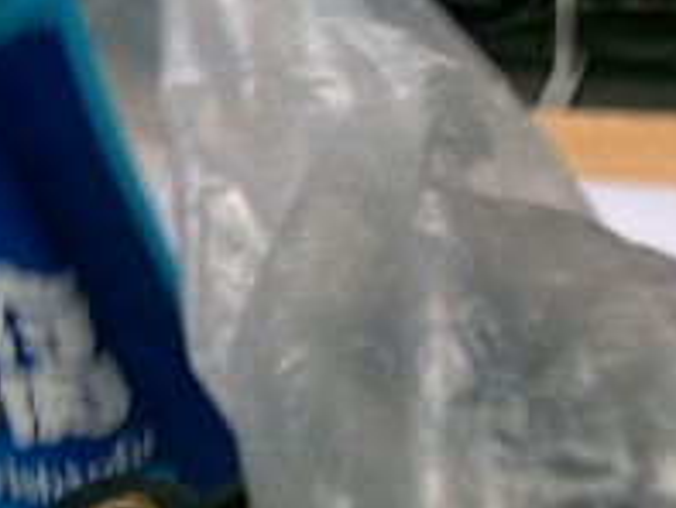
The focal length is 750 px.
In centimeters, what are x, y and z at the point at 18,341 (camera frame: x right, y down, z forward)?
(-6.0, 1.6, 14.3)

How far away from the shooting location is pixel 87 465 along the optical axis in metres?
0.149

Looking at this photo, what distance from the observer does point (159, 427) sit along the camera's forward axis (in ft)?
0.493

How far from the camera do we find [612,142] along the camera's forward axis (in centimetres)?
41.9

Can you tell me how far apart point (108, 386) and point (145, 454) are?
17 mm

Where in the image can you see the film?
[475, 341]

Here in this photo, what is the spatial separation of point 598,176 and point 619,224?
0.161 ft

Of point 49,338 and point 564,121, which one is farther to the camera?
point 564,121

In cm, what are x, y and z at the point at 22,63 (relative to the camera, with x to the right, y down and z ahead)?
(-5.3, -3.2, 12.9)

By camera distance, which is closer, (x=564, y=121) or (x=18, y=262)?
(x=18, y=262)

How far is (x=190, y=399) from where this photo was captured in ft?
0.480

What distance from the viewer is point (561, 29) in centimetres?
156.0

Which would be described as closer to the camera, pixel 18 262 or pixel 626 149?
pixel 18 262

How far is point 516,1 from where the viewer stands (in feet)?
6.160

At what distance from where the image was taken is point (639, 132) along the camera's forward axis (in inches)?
16.69

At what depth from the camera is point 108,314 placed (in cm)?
14.4

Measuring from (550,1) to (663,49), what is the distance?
11.94 inches
